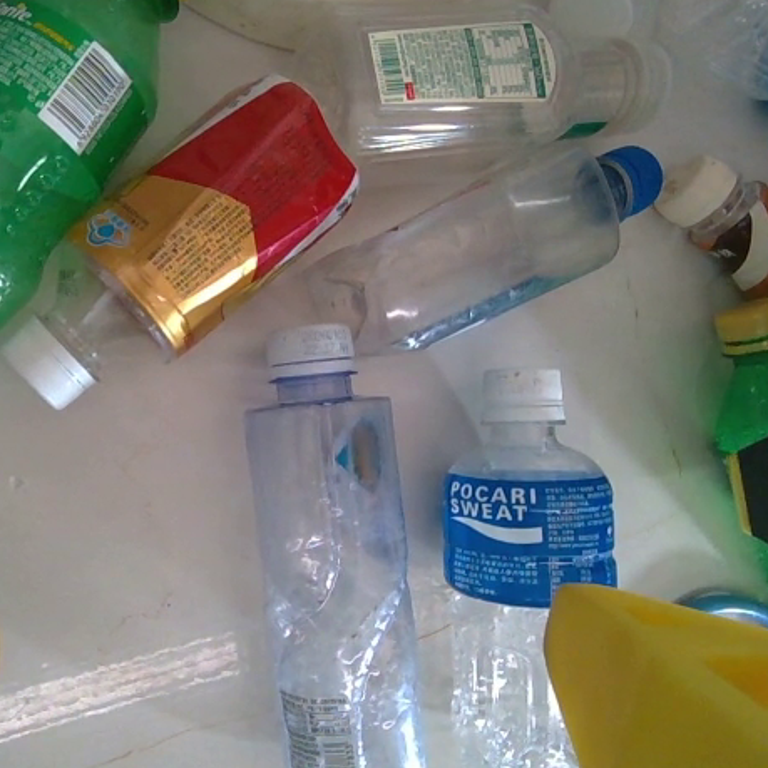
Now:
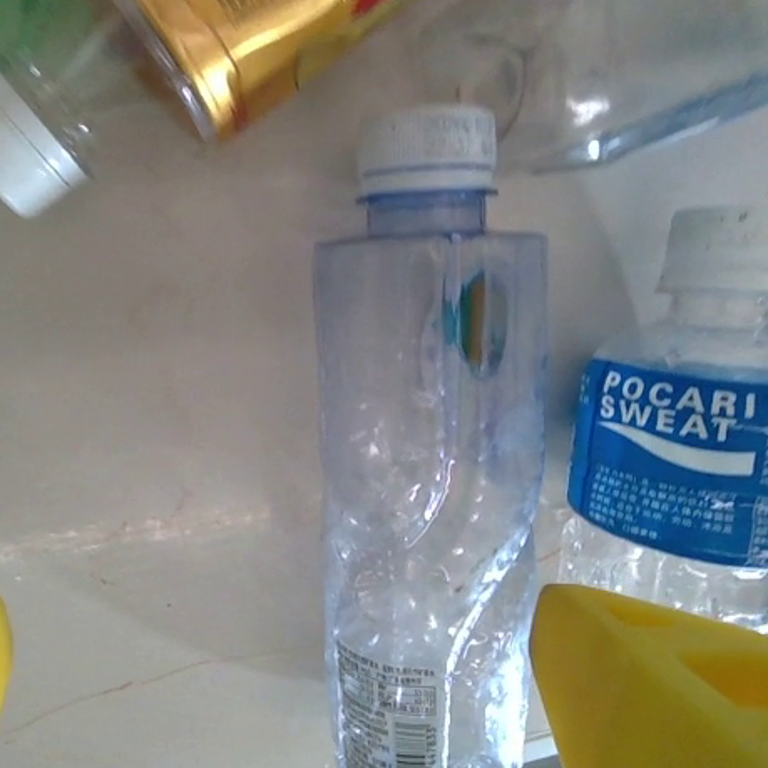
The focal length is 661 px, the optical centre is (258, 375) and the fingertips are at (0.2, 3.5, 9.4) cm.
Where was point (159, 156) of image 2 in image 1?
[141, 366]
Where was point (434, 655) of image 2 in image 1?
[344, 687]
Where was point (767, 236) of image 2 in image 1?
[532, 386]
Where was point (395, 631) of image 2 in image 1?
[316, 672]
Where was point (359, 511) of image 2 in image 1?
[286, 589]
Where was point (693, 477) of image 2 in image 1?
[509, 548]
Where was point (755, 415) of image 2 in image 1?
[537, 502]
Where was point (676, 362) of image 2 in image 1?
[489, 471]
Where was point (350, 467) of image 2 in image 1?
[278, 558]
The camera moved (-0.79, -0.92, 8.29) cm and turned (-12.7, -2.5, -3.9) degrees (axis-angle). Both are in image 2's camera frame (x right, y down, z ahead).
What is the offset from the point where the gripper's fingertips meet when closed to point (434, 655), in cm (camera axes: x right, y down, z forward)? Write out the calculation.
Same point in image 1: (344, 687)
Lens distortion: small
Corrected for the turn = (344, 687) rotated by (12.7, 2.5, 3.9) degrees = (351, 529)
Parallax in y = 529 - 655 = -126 px
Pixels from centre = 529 - 375 = 154 px
Depth = (focal length * move down - pixels from centre * move ahead) / parallax = (661 * (-0.92) - 154 * 8.29) / (-126) = (-608.12 - 1276.66) / (-126) = -1884.78 / (-126) = 15.0 cm
Right of the camera = (x - centre x) * depth / focal length = (434 - 258) * 15.0 / 661 = 4.0 cm
Down from the camera = (y - centre y) * depth / focal length = (655 - 375) * 15.0 / 661 = 6.4 cm
Offset = (right, down, depth) - fingertips = (4.0, 6.4, 15.0) - (0.2, 3.5, 9.4) = (3.8, 2.9, 5.6) cm
Between the fingers? no
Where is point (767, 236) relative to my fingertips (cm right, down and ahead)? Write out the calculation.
Same point in image 1: (532, 386)
Lens distortion: small
Corrected for the turn = (532, 386) rotated by (12.7, 2.5, 3.9) degrees = (576, 257)
Parallax in x = 576 - 767 = -191 px
Pixels from centre = 576 - 258 = 318 px
Depth = (focal length * move right - pixels from centre * move ahead) / parallax = (661 * (-0.79) - 318 * 8.29) / (-191) = (-522.19 - 2636.22) / (-191) = -3158.41 / (-191) = 16.5 cm
Right of the camera: about 12.9 cm
Down from the camera: about -3.5 cm
Offset = (right, down, depth) - fingertips = (12.9, -3.5, 16.5) - (0.2, 3.5, 9.4) = (12.7, -7.0, 7.1) cm
Between the fingers? no
